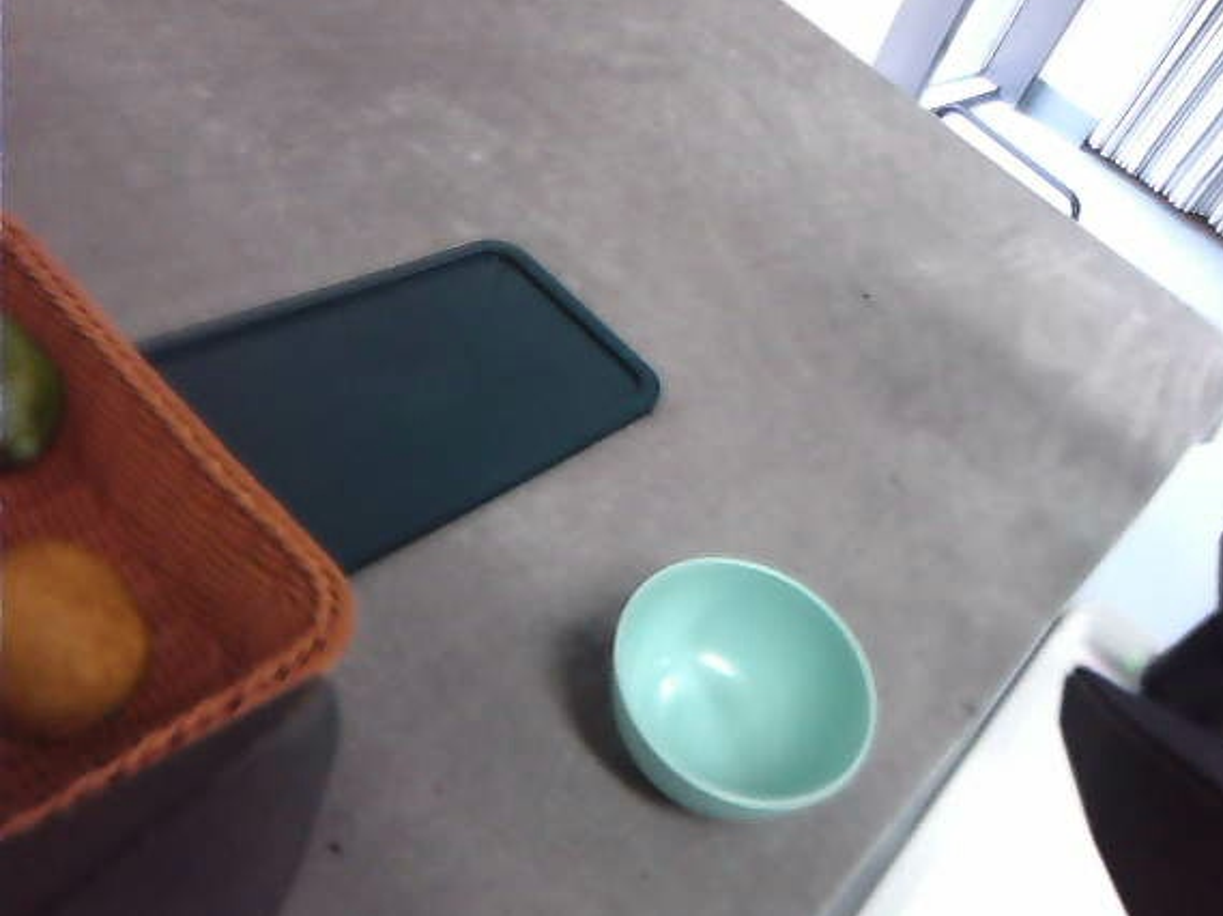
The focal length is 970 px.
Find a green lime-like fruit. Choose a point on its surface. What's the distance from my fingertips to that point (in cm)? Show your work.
Where the fingertips would meet: pixel (712, 697), depth ≈ 12.3 cm
Green lime-like fruit: pixel (31, 392), depth ≈ 39.2 cm
Ahead = object depth − fingertip depth = 39.2 − 12.3 = 26.9 cm
Right of the fingertips ≈ -27.0 cm
Down from the fingertips ≈ -5.8 cm
Total distance = √(ahead² + right² + down²) = √(26.9² + (-27.0)² + (-5.8)²) = 38.6 cm
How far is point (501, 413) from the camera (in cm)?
54.1
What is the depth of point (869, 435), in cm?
64.8
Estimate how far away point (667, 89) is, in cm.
87.4
